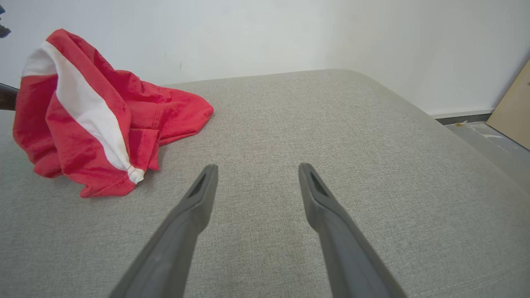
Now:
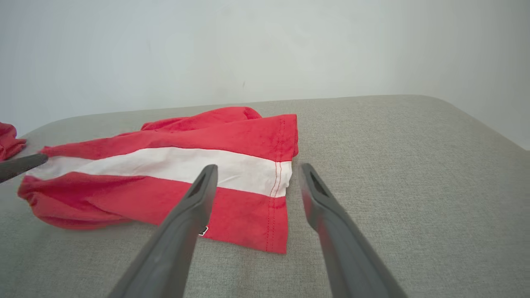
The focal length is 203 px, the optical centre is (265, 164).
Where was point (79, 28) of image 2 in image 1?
out of view
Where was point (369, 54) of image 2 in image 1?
[297, 32]
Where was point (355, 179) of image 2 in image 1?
[271, 139]
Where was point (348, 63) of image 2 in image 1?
[279, 41]
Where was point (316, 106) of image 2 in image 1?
[246, 81]
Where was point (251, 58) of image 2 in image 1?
[183, 37]
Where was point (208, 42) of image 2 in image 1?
[133, 19]
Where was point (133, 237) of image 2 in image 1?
[57, 214]
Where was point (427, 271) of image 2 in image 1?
hidden
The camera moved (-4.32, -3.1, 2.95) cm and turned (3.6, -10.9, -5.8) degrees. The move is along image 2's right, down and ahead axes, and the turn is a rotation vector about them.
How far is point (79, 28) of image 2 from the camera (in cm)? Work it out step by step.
In image 1: out of view, so can't triangulate
Estimated depth: about 57.5 cm
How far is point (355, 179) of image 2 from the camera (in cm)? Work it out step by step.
In image 1: (271, 139)
Lens distortion: small
Corrected for the turn = (271, 139) rotated by (-3.6, 10.9, 5.8) degrees = (312, 154)
Disparity in x = 312 - 355 = -43 px
Pixels from centre = 312 - 265 = 47 px
Depth = (focal length * move right - pixels from centre * move ahead) / disparity = (203 * (-4.32) - 47 * 2.95) / (-43) = (-876.96 - 138.65) / (-43) = -1015.61 / (-43) = 23.6 cm
